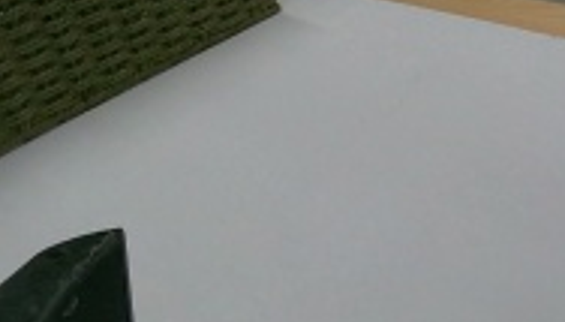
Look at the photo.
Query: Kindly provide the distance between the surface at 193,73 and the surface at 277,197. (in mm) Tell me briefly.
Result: My estimate is 181 millimeters.
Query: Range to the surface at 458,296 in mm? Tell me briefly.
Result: Looks like 275 millimeters.
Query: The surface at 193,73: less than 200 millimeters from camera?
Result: no
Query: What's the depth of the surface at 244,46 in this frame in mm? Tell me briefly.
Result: About 531 millimeters from the camera.
